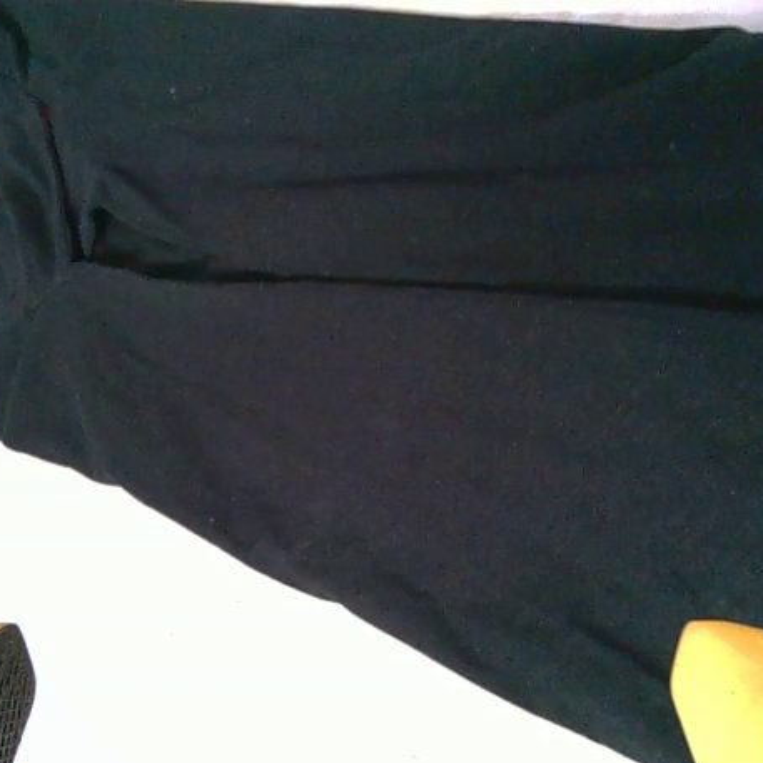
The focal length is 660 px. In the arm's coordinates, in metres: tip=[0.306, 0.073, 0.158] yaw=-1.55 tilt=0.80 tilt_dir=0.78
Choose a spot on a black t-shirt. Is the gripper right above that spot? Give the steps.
Black t-shirt: at (473, 321)
Where the gripper would land: (610, 552)
Error right in the image ≈ -0.043 m
Error up in the image ≈ 0.081 m
Image right, in the arm's axes = (cos(yaw), sin(yaw)) = (cos(-1.55), sin(-1.55)) = (0.021, -1.000)
Image up, in the arm's axes = (-sin(yaw), cos(yaw)) = (1.000, 0.021)
Move = error right · image right + error up · image up = -0.043 · (0.021, -1.000) + 0.081 · (1.000, 0.021) = (0.080, 0.045) m
Target = tip + move = (0.306, 0.073) + (0.080, 0.045) = (0.386, 0.118) m
Distance to move = √(0.080² + 0.045²) = 0.092 m
Lined up (within 0.02 m)? 0.092 ≥ 0.02, so no
